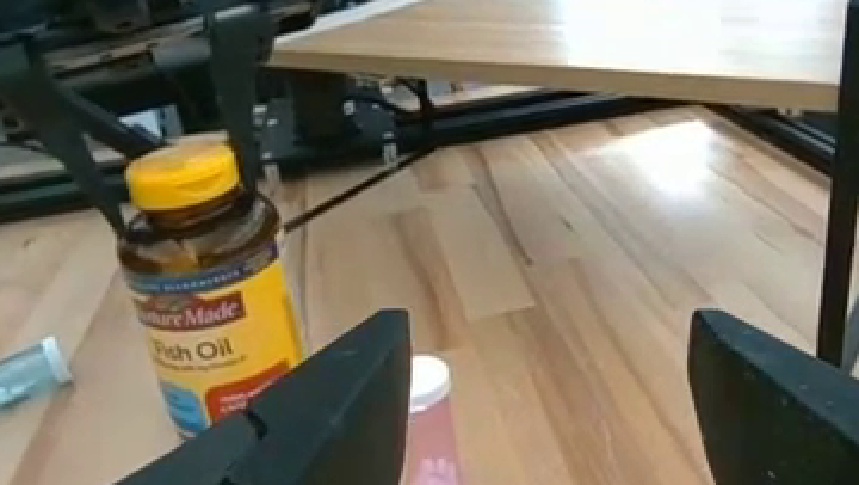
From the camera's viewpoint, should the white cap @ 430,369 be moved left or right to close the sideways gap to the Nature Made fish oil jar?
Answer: Left.
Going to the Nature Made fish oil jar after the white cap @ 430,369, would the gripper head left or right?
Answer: Left.
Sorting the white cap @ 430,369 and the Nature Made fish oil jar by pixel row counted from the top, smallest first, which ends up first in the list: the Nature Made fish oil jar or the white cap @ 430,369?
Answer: The Nature Made fish oil jar.
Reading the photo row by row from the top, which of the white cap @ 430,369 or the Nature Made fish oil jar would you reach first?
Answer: The Nature Made fish oil jar.
